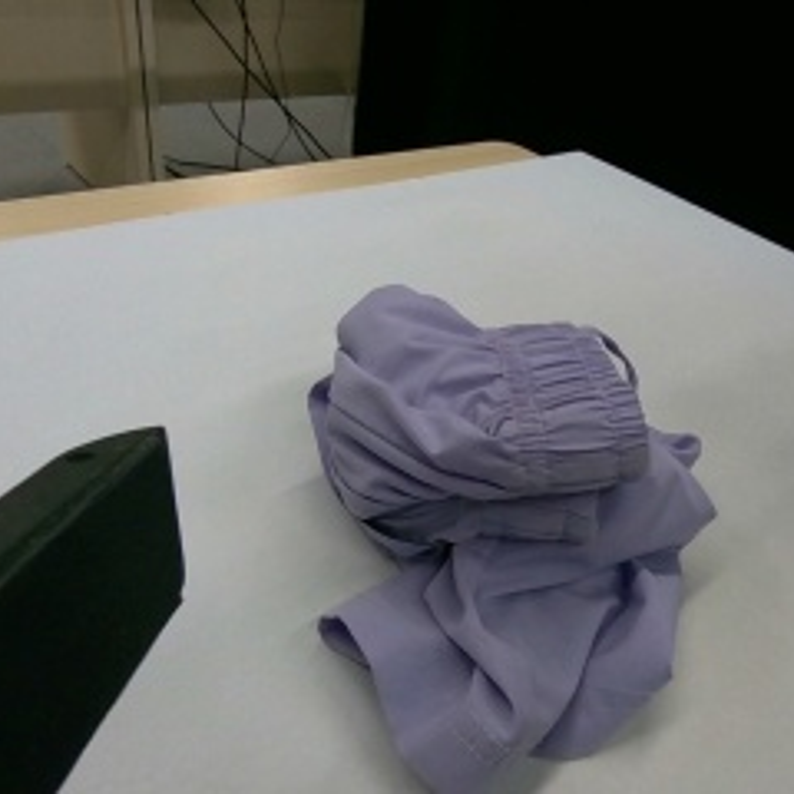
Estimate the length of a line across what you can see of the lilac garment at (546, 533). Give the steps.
Physical span: about 11.4 cm
Edges: (371, 542), (701, 526)
Apparent span = sqrt((701 - 371)^2 + (542 - 526)^2) = 330 px
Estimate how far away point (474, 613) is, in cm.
20.3
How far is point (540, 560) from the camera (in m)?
0.22
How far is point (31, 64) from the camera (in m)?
1.25
